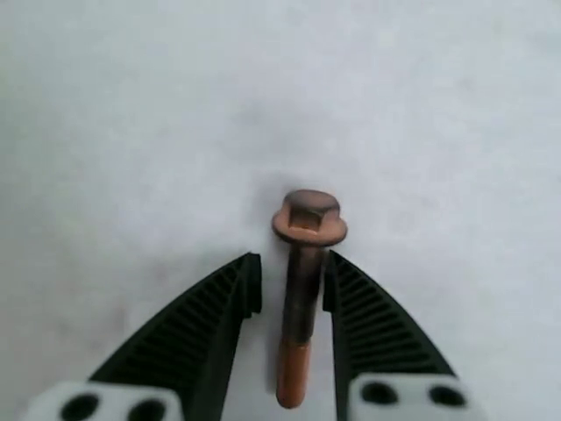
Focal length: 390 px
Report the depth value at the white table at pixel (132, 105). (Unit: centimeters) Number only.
11.2
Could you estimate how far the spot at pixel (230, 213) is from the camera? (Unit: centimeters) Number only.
12.1
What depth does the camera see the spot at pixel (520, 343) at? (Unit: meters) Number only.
0.133
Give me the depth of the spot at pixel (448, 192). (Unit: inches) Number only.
4.7
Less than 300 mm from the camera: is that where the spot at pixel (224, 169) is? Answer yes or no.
Yes
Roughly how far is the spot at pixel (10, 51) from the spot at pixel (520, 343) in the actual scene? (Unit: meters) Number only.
0.180
